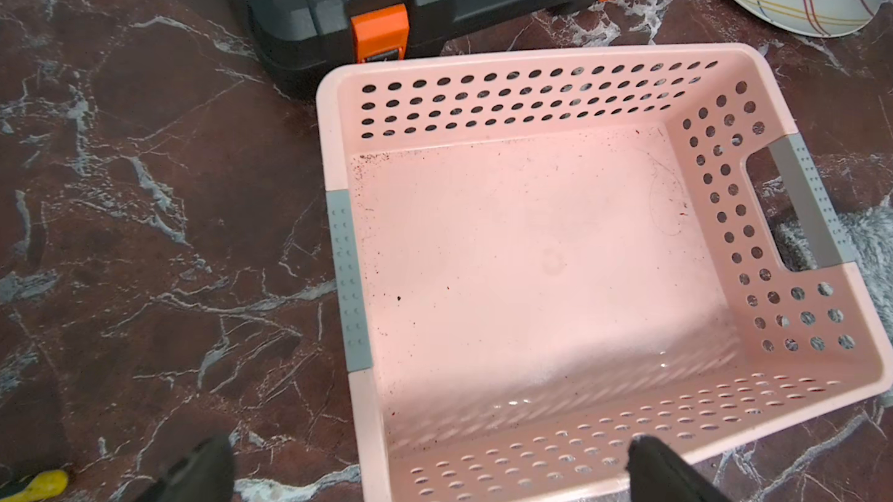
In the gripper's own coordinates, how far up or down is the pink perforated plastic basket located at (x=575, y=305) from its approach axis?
Down 9.3 cm
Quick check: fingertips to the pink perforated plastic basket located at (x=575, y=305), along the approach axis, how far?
17.2 cm
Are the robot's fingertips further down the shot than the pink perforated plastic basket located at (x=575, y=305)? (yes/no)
Yes
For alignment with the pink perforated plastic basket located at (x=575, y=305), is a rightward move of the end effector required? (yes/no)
Yes
